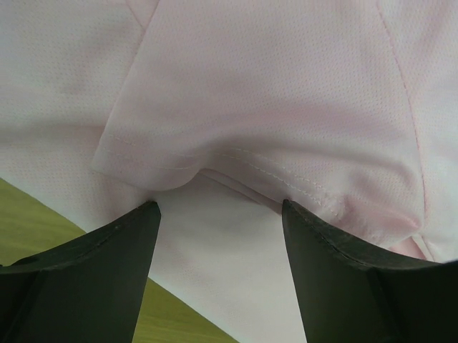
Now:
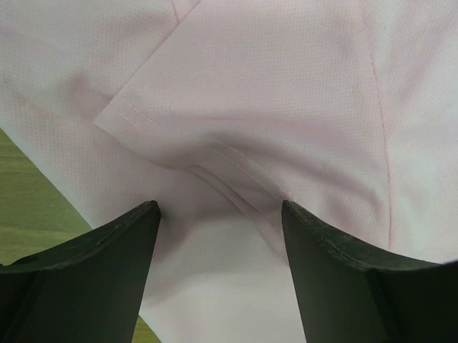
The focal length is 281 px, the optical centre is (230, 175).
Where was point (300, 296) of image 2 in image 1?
on the gripper
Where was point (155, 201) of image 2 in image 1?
on the gripper
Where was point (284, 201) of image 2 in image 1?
on the gripper
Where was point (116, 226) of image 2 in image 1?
on the gripper
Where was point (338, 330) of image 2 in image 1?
on the gripper
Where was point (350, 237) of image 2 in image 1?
on the gripper
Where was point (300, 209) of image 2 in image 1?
on the gripper
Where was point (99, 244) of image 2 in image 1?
on the gripper
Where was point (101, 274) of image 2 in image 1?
on the gripper
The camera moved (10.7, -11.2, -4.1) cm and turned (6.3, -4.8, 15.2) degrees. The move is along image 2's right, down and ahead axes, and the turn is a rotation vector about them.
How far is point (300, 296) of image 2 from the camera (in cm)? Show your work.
In image 1: it moves with the camera, so can't triangulate
Estimated depth ≈ 11.6 cm
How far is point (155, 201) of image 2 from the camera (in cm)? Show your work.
In image 1: it moves with the camera, so can't triangulate
Estimated depth ≈ 14.7 cm
